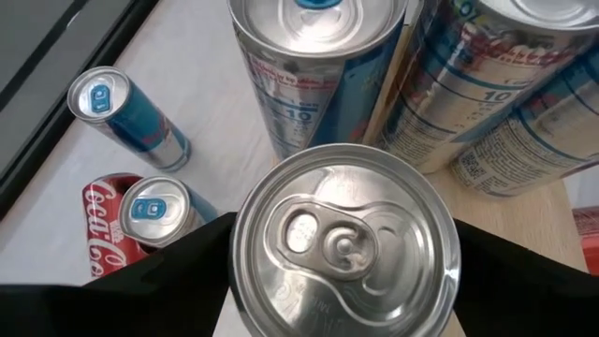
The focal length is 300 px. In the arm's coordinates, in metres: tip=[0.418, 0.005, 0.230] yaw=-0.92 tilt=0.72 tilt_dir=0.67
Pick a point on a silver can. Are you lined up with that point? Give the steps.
Silver can: at (345, 245)
Where the gripper would land if lowered vertically: (330, 224)
Gap right in the picture ≈ 0.001 m
Gap up in the picture ≈ -0.012 m
Picture right, in the arm's axes = (cos(yaw), sin(yaw)) = (cos(-0.92), sin(-0.92)) = (0.606, -0.796)
Picture up, in the arm's axes = (-sin(yaw), cos(yaw)) = (0.796, 0.606)
Move = gap right · picture right + gap up · picture up = 0.001 · (0.606, -0.796) + (-0.012) · (0.796, 0.606) = (-0.009, -0.008) m
New position = tip + move = (0.418, 0.005) + (-0.009, -0.008) = (0.409, -0.003) m
Length of the move = √((-0.009)² + (-0.008)²) = 0.012 m
Lined up (within 0.02 m)? 0.012 < 0.02, so yes
